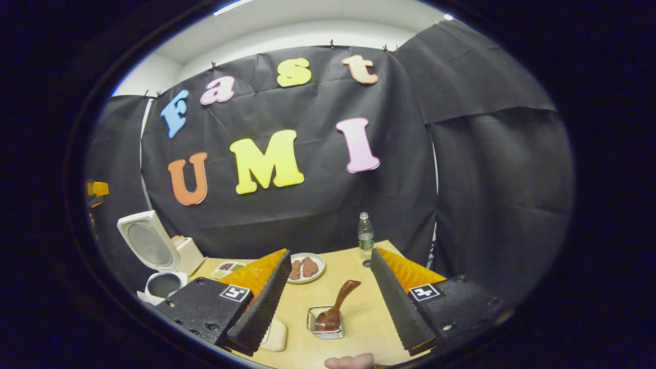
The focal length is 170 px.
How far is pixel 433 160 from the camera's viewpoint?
83.8 centimetres

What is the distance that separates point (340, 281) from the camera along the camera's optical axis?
19.20 inches

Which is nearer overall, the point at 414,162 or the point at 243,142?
the point at 243,142

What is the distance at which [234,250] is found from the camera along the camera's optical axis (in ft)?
2.434

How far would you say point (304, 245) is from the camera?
2.588 feet

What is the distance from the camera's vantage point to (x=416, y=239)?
0.875 metres

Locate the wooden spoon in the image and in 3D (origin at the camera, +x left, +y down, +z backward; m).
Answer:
(339, 303), at (-0.022, 0.281, -0.273)

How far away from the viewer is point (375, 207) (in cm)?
82.3

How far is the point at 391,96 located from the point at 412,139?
327 millimetres

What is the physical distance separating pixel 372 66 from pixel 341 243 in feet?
4.228

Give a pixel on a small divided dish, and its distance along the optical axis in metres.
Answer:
[228, 267], 0.583 metres

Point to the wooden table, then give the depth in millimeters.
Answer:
(354, 266), 560 millimeters

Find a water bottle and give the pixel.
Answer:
(365, 235)

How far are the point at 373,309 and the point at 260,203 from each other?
0.703 metres

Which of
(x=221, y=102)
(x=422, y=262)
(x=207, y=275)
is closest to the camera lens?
(x=207, y=275)

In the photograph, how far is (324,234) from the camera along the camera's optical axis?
2.619ft

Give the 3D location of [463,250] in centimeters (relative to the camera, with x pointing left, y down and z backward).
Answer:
(-74.7, 39.6, -63.0)

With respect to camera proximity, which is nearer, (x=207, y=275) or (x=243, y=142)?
(x=207, y=275)

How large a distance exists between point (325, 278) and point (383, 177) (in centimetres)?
60.1

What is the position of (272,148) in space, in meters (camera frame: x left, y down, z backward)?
(0.284, -0.225, -0.775)

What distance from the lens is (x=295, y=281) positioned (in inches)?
19.30

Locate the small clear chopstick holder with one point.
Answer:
(324, 328)
